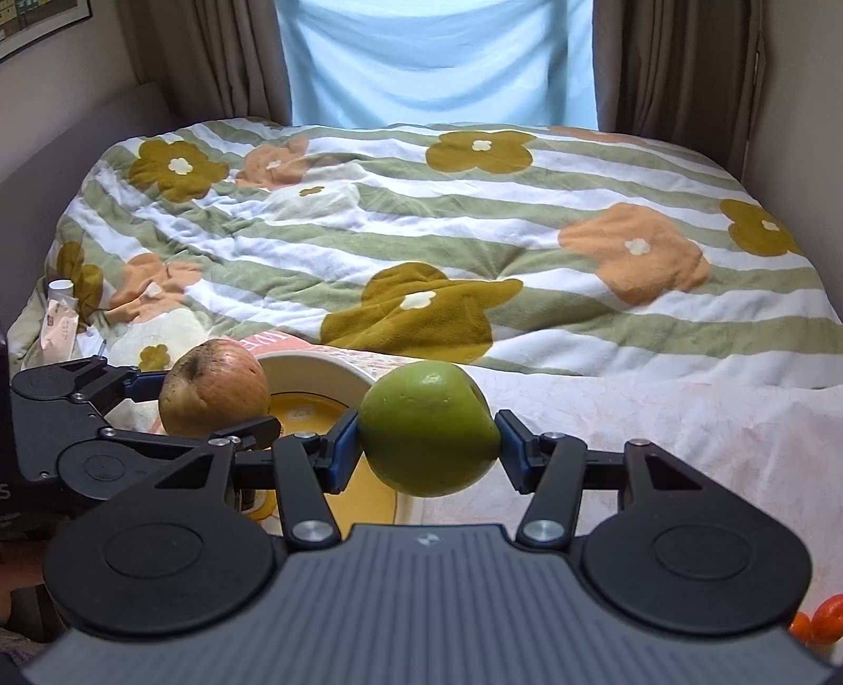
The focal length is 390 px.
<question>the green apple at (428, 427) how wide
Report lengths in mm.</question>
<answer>43 mm</answer>
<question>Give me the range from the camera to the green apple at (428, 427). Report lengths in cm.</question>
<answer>11.4 cm</answer>
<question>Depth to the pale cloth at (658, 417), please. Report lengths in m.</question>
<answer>0.239 m</answer>
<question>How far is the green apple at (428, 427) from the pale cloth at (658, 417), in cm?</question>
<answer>21.1 cm</answer>
